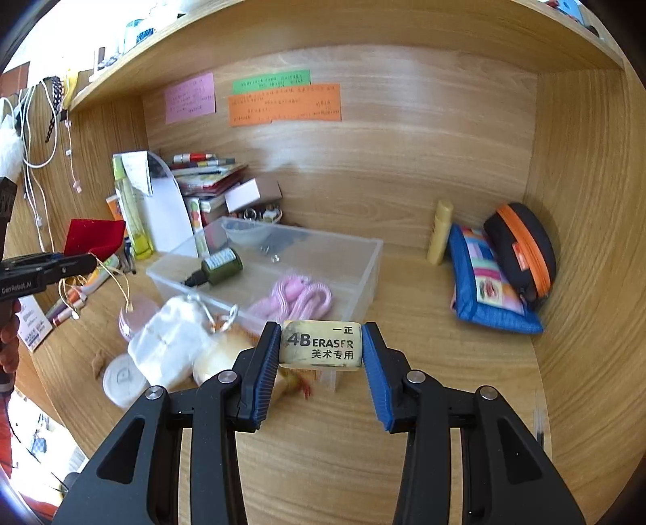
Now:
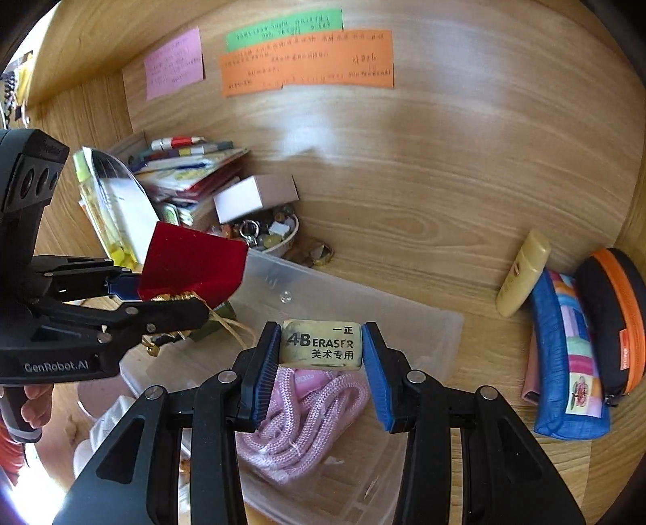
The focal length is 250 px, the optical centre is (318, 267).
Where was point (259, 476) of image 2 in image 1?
hidden
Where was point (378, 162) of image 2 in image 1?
[333, 168]
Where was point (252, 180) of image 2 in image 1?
[253, 181]
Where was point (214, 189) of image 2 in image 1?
[225, 189]
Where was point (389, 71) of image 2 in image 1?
[338, 110]
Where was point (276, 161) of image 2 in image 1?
[266, 171]
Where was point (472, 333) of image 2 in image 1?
[408, 274]
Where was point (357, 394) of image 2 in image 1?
[325, 298]
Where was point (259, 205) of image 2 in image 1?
[257, 197]
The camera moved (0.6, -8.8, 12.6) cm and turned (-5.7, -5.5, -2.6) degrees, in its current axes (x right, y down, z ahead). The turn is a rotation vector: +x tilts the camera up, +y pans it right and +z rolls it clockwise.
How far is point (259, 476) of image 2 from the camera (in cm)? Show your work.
Same point in image 1: hidden, so can't triangulate
Depth ≈ 12.1 cm
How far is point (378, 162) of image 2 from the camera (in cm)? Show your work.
Same point in image 1: (333, 168)
Lens distortion: too large to triangulate
Depth ≈ 24.1 cm
